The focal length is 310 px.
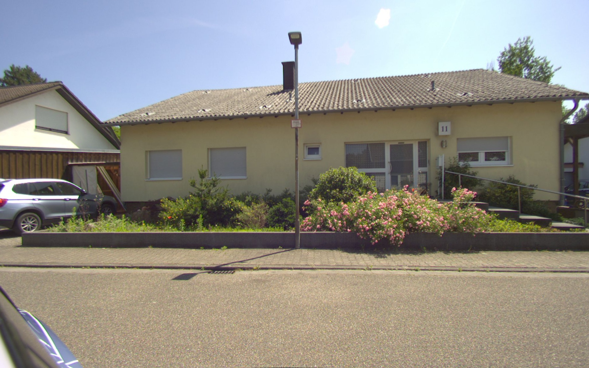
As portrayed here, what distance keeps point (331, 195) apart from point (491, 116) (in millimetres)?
6455

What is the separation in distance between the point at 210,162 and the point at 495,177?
10.3 meters

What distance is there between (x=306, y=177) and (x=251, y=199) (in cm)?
254

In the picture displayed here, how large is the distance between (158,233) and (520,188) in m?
10.9

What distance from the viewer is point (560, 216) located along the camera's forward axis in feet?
28.1

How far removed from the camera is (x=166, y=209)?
1030 cm

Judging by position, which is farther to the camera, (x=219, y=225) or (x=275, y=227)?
(x=219, y=225)

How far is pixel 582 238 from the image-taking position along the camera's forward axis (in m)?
6.66

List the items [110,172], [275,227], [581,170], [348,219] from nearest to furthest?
[348,219]
[275,227]
[581,170]
[110,172]

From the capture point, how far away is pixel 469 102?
9.72 meters

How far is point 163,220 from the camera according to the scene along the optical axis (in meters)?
9.64

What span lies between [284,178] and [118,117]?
758 centimetres

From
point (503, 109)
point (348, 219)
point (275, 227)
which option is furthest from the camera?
point (503, 109)

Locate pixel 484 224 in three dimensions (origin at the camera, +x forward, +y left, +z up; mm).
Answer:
(6990, -4436, -928)

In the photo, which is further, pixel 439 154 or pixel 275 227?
pixel 439 154

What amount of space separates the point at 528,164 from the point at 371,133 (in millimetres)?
5079

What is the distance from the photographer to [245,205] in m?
9.42

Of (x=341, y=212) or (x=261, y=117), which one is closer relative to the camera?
(x=341, y=212)

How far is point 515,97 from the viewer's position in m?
9.43

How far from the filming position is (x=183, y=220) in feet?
26.2

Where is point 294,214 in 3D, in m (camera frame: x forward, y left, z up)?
(8.47, -0.12, -0.85)

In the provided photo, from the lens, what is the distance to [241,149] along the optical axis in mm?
12081

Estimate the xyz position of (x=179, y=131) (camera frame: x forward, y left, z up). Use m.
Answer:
(12.42, 4.48, 2.02)
